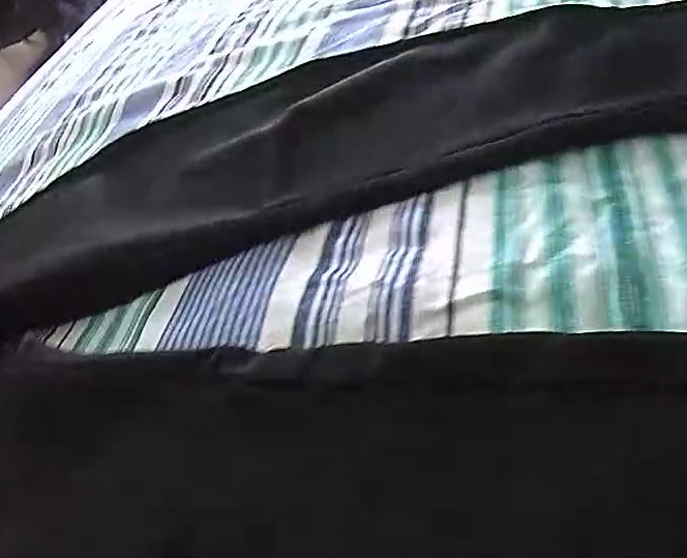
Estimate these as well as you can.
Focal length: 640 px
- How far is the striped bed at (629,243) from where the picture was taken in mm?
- 209 mm
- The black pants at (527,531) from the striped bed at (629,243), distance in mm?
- 117 mm
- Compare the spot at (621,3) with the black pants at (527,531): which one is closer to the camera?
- The black pants at (527,531)
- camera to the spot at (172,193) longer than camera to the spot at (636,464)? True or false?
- True
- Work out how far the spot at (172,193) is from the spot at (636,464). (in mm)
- 289 mm
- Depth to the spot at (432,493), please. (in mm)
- 157 mm
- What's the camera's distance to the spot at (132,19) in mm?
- 896 mm
